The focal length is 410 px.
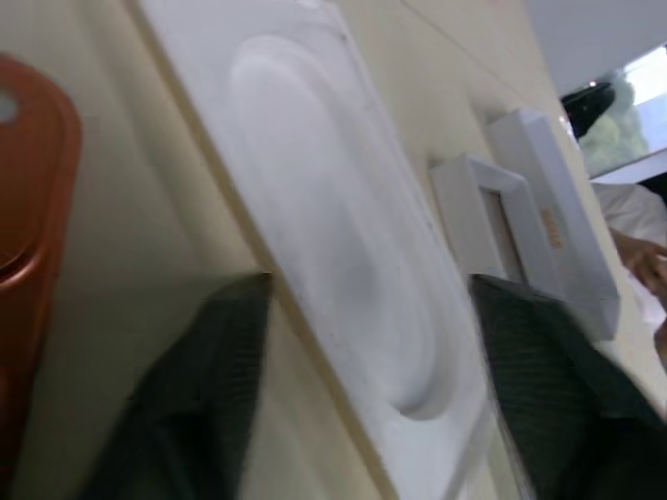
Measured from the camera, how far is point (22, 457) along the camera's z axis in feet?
0.207

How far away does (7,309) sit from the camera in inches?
2.49

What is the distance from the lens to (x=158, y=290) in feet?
0.282

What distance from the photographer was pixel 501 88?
15.15 inches

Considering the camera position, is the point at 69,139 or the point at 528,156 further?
the point at 528,156

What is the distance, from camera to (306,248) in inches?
4.60

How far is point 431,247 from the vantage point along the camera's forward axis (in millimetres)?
178

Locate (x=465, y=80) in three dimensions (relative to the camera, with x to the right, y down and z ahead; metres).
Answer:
(0.099, -0.128, 0.305)

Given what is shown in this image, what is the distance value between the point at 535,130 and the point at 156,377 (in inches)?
14.88

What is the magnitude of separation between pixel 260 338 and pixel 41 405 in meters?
0.041

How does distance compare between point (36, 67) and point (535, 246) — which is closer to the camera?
point (36, 67)

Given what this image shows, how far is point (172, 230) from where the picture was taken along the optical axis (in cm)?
9.2

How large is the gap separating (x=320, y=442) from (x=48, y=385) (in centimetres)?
6.1

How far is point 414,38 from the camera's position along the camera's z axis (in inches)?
9.83

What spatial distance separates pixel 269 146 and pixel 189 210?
35mm

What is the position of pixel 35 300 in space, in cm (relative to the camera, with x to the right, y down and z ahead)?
(-4.9, 0.8, 6.6)

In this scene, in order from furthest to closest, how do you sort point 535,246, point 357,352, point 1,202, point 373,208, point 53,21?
1. point 535,246
2. point 373,208
3. point 357,352
4. point 53,21
5. point 1,202

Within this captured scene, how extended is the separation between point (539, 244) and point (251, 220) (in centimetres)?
22.3

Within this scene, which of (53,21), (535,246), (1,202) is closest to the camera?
(1,202)

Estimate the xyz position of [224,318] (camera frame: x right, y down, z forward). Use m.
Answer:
(-0.020, 0.012, 0.076)

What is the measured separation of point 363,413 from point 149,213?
0.075 metres

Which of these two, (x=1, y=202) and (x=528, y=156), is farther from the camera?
(x=528, y=156)

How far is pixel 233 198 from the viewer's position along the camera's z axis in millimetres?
105
